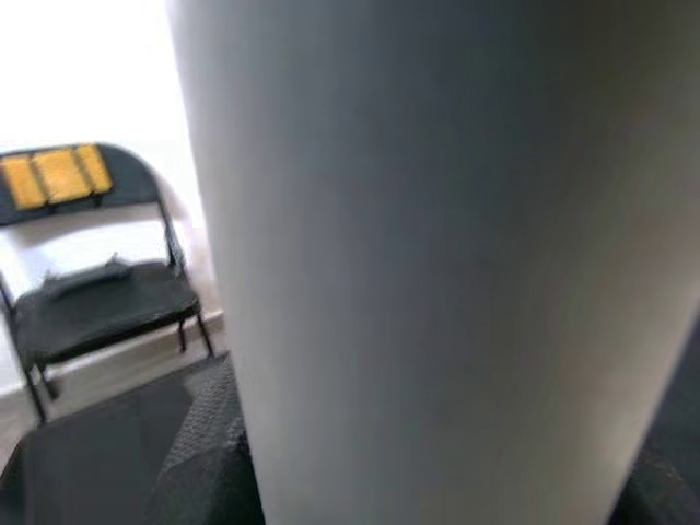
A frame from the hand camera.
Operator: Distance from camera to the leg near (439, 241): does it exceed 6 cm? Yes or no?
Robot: no
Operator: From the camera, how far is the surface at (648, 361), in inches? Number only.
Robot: 2.1
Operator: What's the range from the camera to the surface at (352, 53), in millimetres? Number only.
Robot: 40
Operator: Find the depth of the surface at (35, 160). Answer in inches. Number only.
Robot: 41.3
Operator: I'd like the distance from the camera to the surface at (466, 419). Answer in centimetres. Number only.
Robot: 5.3
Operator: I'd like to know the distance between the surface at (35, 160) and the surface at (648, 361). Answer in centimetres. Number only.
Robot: 129.6
